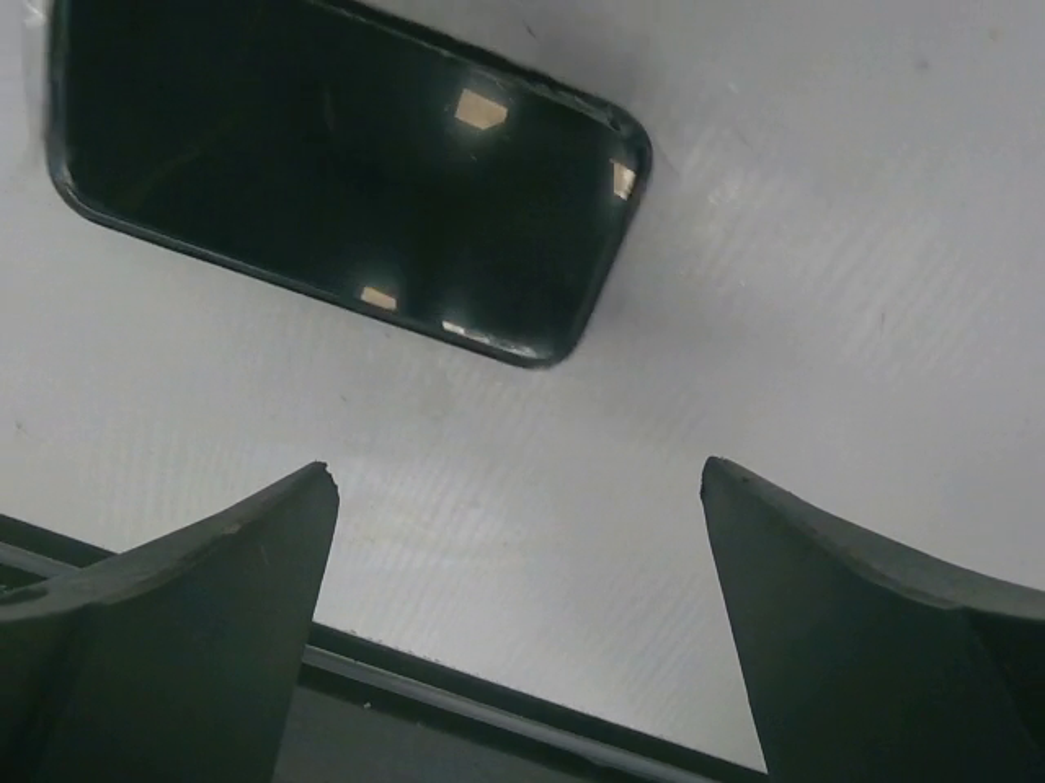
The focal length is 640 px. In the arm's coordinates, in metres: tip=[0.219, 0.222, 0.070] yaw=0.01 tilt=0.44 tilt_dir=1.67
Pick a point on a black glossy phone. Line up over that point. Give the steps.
Black glossy phone: at (332, 150)
Spot straight below the gripper: (528, 375)
Gap right in the image ~ -0.050 m
Gap up in the image ~ 0.069 m
Image right, in the arm's axes = (cos(yaw), sin(yaw)) = (cos(0.01), sin(0.01)) = (1.000, 0.010)
Image up, in the arm's axes = (-sin(yaw), cos(yaw)) = (-0.010, 1.000)
Move = gap right * image right + gap up * image up = -0.050 * (1.000, 0.010) + 0.069 * (-0.010, 1.000) = (-0.051, 0.069) m
Goal = tip + move = (0.219, 0.222) + (-0.051, 0.069) = (0.168, 0.291) m
Distance to move = sqrt((-0.051)**2 + 0.069**2) = 0.086 m
Already lined up (within 0.02 m)? 0.086 >= 0.02, so no
